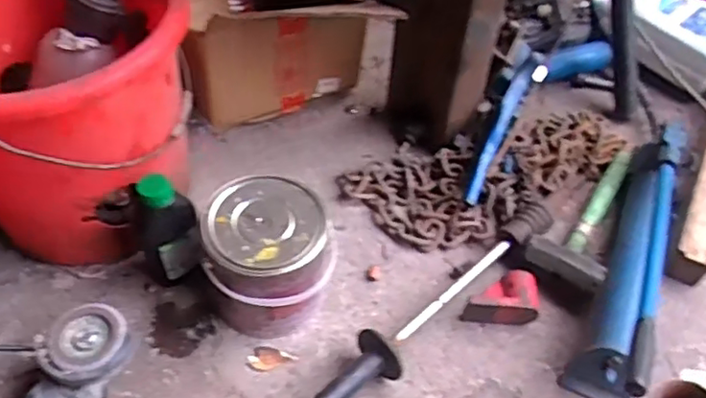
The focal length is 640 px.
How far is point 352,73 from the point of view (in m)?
1.13

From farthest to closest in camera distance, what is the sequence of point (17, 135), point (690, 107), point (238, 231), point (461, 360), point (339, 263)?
1. point (690, 107)
2. point (339, 263)
3. point (461, 360)
4. point (238, 231)
5. point (17, 135)

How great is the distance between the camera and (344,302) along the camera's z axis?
918 mm

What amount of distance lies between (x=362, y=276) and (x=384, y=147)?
0.880 ft

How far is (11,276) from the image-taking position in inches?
36.27

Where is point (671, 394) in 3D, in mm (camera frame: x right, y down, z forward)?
(135, 83, 272)

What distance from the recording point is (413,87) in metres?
1.09

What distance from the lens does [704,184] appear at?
3.297ft

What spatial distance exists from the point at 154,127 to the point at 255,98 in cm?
31.1

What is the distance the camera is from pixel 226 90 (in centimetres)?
105.2

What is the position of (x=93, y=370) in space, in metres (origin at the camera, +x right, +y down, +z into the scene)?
(-0.294, 0.195, 0.725)

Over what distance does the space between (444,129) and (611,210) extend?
0.976 feet

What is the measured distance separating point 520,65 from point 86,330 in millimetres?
753

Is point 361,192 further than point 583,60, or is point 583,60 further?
point 583,60

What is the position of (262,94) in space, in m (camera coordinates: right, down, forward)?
(-0.155, -0.179, 1.096)

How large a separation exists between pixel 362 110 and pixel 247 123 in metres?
0.21

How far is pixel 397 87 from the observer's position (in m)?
1.12

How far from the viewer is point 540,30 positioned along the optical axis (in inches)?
48.56

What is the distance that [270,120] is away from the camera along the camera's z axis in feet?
3.75

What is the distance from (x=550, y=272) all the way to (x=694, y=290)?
22.5 cm

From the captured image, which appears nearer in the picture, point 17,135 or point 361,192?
point 17,135

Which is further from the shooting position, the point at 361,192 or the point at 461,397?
the point at 361,192

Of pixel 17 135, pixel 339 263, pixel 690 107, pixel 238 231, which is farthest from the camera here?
pixel 690 107
